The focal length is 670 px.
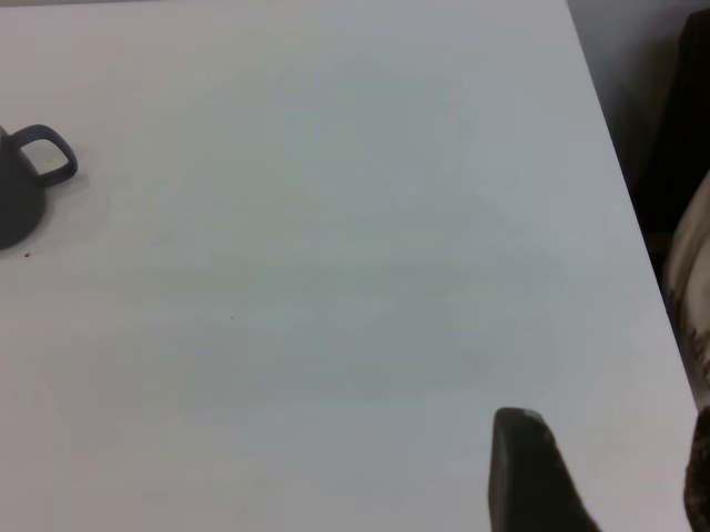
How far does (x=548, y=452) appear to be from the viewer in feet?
0.351

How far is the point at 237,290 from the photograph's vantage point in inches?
21.17

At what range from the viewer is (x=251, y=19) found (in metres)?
0.705

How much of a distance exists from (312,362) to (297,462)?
0.244 ft

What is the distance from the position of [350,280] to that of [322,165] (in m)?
0.122

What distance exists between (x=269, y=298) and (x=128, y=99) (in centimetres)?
26.4

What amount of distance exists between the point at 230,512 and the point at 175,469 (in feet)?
0.162

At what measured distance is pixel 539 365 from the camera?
1.641ft

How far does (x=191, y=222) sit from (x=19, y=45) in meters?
0.297

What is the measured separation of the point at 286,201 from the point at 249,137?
8.2 cm

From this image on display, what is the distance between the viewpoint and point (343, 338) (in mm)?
515

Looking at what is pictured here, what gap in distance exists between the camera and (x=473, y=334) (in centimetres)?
51.4

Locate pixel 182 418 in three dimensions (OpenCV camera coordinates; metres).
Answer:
(-0.119, 0.105, 0.485)

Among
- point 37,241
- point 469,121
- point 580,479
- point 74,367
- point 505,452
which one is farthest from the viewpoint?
point 469,121

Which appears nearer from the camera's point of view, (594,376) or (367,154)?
(594,376)

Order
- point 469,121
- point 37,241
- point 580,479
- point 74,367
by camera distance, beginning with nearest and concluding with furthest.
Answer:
point 580,479 → point 74,367 → point 37,241 → point 469,121

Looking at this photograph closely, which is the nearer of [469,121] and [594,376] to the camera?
[594,376]

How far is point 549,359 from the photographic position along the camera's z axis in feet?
1.649

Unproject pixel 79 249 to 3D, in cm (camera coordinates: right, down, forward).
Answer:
(-22.3, -1.8, 56.1)

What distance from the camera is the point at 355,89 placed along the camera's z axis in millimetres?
650

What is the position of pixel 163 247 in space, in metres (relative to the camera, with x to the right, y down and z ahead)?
(-0.153, -0.020, 0.560)

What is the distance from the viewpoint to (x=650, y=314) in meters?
0.520

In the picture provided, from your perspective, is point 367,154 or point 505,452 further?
point 367,154
